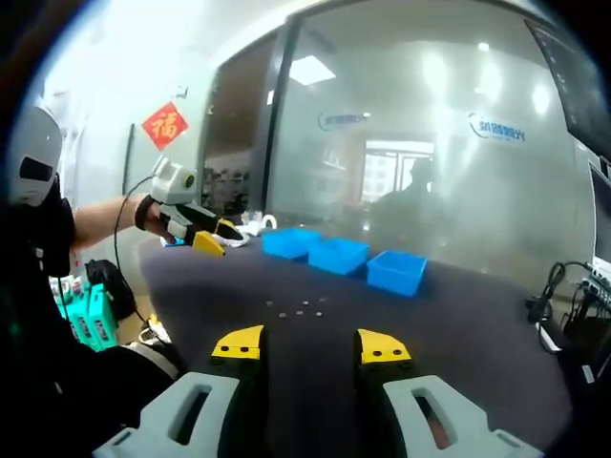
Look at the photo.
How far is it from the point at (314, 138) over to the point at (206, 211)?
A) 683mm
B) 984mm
A
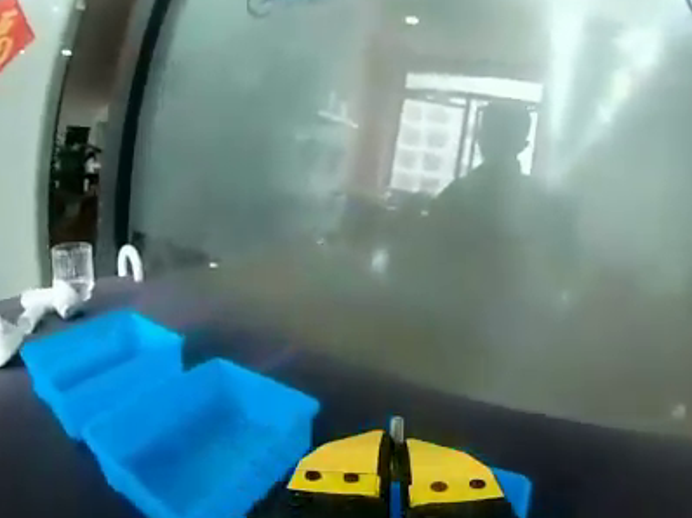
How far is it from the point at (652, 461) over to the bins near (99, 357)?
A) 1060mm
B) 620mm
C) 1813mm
B
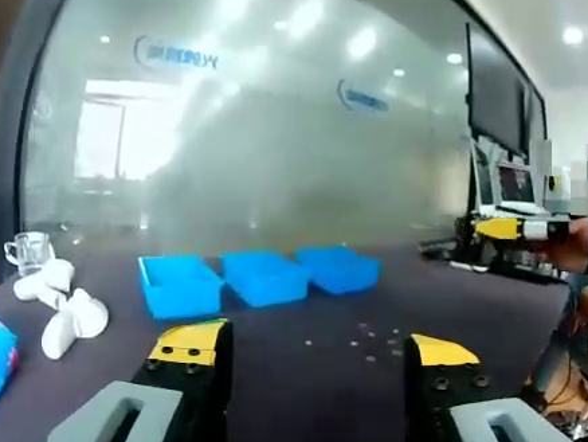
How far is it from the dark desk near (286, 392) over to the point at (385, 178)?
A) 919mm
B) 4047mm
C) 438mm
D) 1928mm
A
